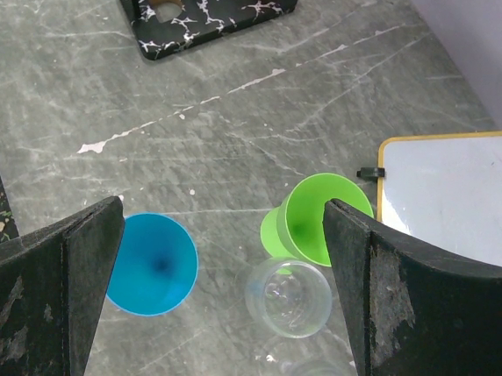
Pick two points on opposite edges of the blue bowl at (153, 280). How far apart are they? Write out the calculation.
Physical span ≈ 8.2 cm
Edge pixels: (143, 315), (169, 217)
Span in the image = √((169 - 143)² + (315 - 217)²) = 101 px
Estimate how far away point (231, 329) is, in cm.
42.6
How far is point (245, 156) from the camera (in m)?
0.49
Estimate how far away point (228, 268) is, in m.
0.45
